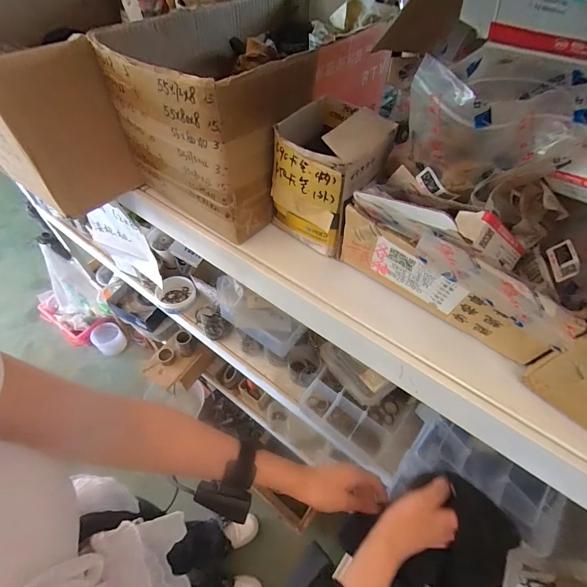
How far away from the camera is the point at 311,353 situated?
66.8 centimetres

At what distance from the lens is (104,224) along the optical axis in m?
0.605

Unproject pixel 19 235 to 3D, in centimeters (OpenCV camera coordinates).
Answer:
(-151.8, -32.1, 176.8)

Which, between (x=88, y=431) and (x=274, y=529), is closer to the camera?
(x=88, y=431)

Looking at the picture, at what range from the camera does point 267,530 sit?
1078mm

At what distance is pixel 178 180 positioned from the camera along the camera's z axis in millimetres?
372

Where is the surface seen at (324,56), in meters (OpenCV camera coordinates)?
(0.031, -0.243, 0.326)

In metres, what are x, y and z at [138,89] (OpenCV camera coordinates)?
(-0.145, -0.191, 0.298)

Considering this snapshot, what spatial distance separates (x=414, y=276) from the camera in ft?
0.984

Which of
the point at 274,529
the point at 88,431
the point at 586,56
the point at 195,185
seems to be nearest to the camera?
the point at 586,56

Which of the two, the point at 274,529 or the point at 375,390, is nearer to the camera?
the point at 375,390

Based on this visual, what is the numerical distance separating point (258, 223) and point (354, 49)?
0.214 meters

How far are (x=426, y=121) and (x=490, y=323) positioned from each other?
177 millimetres

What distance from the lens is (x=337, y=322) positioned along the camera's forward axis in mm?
336

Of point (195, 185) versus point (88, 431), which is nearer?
point (88, 431)

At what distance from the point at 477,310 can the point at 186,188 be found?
33.2 centimetres

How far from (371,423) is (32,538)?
0.509 m

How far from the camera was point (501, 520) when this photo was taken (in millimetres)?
364

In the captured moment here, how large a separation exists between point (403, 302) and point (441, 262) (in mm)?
135

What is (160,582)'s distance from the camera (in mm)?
351

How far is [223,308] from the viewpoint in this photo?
61.2cm

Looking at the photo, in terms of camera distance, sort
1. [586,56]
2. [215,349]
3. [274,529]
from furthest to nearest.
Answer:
[274,529] → [215,349] → [586,56]

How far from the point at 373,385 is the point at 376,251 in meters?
0.288
